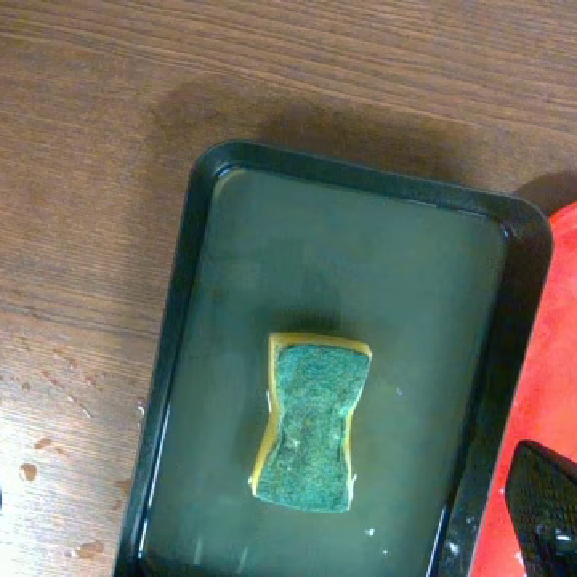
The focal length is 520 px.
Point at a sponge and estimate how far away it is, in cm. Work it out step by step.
Location: (303, 480)
Endpoints: (298, 508), (322, 336)
Span in the image = sqrt((322 - 298)**2 + (508 - 336)**2) = 174 px
Physical span ~ 9.7 cm
Distance = focal length * physical span / span in the image = 520 * 9.7 / 174 = 29.0 cm
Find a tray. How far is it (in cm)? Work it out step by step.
Location: (338, 249)
Endpoints: (159, 353), (504, 420)
Span in the image = sqrt((504 - 159)**2 + (420 - 353)**2) = 351 px
Physical span ~ 19.4 cm
Distance = focal length * physical span / span in the image = 520 * 19.4 / 351 = 28.7 cm
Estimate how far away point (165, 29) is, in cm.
30.6
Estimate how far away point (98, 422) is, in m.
0.321
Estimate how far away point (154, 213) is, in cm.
31.3
